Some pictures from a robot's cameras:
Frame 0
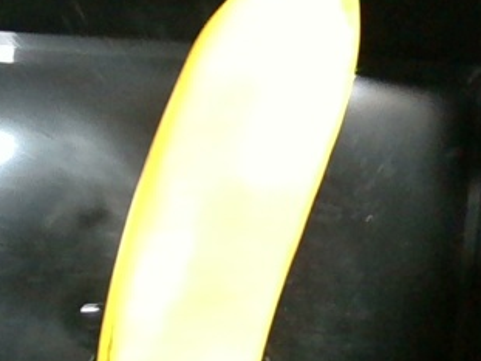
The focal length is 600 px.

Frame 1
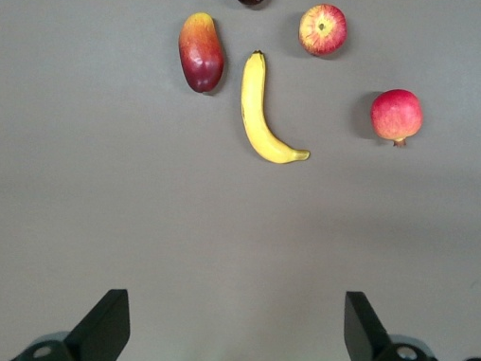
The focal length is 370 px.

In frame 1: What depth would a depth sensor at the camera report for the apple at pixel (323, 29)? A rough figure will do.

The apple at pixel (323, 29) sits about 52 cm away.

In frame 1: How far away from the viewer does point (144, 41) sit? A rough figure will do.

The depth is 62 cm.

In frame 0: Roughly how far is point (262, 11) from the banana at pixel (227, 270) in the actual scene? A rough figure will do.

About 5 cm apart.

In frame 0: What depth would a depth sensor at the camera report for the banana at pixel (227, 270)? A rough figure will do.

I'd estimate 12 cm.

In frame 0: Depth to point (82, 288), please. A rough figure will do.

24 cm from the camera.

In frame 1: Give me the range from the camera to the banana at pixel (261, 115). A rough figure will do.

Its depth is about 59 cm.

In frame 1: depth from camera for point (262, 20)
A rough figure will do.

I'd say 59 cm.

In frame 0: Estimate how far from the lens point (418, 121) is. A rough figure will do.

24 cm.

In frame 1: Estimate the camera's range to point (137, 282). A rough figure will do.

Estimated at 71 cm.

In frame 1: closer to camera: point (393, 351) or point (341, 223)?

Point (393, 351) is nearer the lens.

